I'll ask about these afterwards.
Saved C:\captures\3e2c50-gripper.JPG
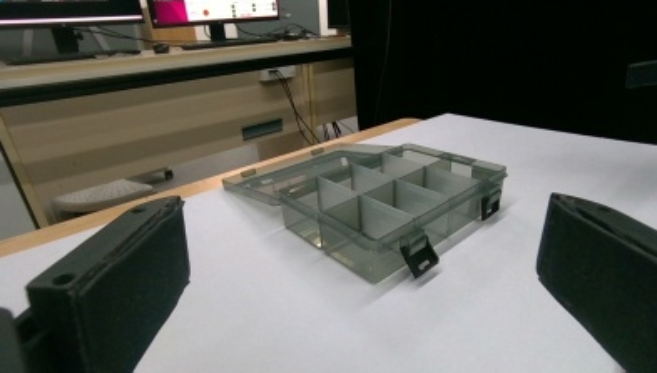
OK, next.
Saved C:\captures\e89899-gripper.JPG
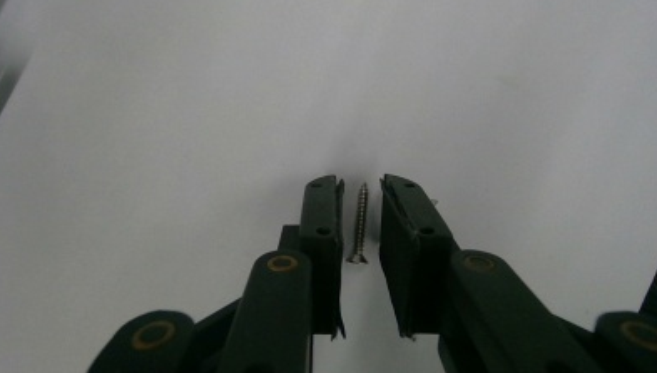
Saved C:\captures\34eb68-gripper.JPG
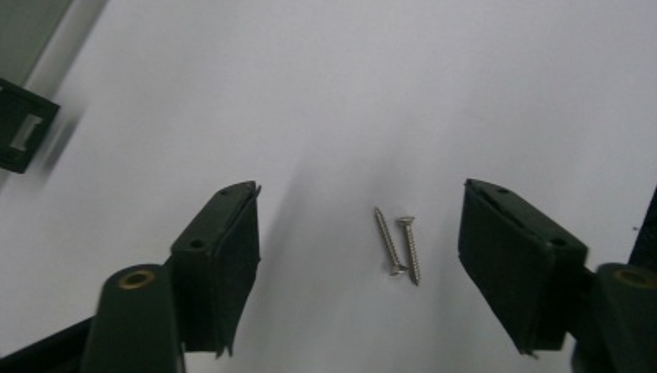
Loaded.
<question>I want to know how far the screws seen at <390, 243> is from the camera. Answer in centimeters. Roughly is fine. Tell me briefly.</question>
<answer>About 13 centimetres from the camera.</answer>
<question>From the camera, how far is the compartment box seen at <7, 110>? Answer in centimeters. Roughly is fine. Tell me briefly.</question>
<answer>I'd estimate 12 centimetres.</answer>
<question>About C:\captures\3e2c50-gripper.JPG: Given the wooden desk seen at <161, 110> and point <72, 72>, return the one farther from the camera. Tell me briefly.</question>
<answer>Looks like the wooden desk seen at <161, 110>.</answer>
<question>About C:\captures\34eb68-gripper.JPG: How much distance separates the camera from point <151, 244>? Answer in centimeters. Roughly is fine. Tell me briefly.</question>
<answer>Maybe 13 centimetres.</answer>
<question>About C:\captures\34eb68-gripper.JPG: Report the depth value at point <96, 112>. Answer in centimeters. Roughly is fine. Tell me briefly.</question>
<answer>Point <96, 112> sits about 13 centimetres away.</answer>
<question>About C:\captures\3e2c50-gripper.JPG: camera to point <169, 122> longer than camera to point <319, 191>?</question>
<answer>yep</answer>
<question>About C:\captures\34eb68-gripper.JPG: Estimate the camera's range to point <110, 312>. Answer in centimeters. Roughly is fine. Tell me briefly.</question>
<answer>6 centimetres.</answer>
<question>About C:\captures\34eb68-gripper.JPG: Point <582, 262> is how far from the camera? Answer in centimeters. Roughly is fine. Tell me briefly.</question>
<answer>Around 7 centimetres.</answer>
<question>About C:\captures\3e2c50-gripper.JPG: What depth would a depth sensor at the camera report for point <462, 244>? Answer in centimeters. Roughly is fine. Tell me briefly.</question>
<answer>It's about 32 centimetres away.</answer>
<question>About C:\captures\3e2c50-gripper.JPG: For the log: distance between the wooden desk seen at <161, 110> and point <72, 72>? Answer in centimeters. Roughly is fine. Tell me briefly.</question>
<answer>Looks like 31 centimetres.</answer>
